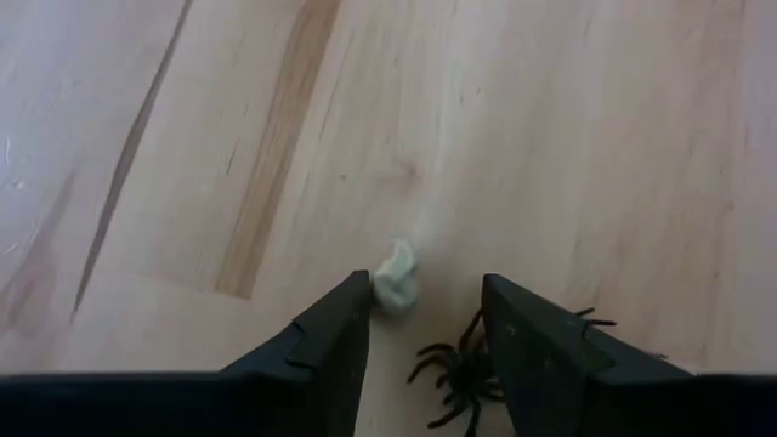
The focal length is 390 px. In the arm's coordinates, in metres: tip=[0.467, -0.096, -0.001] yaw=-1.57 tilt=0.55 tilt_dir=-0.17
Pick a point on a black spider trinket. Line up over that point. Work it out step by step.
Black spider trinket: at (468, 372)
Going straight down, the gripper lands at: (426, 290)
Offset right in the image ≈ 0.011 m
Offset up in the image ≈ -0.023 m
Image right, in the arm's axes = (cos(yaw), sin(yaw)) = (cos(-1.57), sin(-1.57)) = (0.001, -1.000)
Image up, in the arm's axes = (-sin(yaw), cos(yaw)) = (1.000, 0.001)
Move = offset right × image right + offset up × image up = 0.011 × (0.001, -1.000) + (-0.023) × (1.000, 0.001) = (-0.023, -0.011) m
New position = tip + move = (0.467, -0.096) + (-0.023, -0.011) = (0.444, -0.107) m
Length of the move = √((-0.023)² + (-0.011)²) = 0.025 m
Already lined up (within 0.02 m)? 0.025 ≥ 0.02, so no
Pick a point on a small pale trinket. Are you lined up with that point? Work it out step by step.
Small pale trinket: at (397, 273)
Going straight down, the gripper lands at: (426, 290)
Offset right in the image ≈ -0.008 m
Offset up in the image ≈ 0.004 m
Image right, in the arm's axes = (cos(yaw), sin(yaw)) = (cos(-1.57), sin(-1.57)) = (0.001, -1.000)
Image up, in the arm's axes = (-sin(yaw), cos(yaw)) = (1.000, 0.001)
Move = offset right × image right + offset up × image up = -0.008 × (0.001, -1.000) + 0.004 × (1.000, 0.001) = (0.004, 0.008) m
New position = tip + move = (0.467, -0.096) + (0.004, 0.008) = (0.471, -0.088) m
Length of the move = √(0.004² + 0.008²) = 0.009 m
Lined up (within 0.02 m)? 0.009 < 0.02, so yes
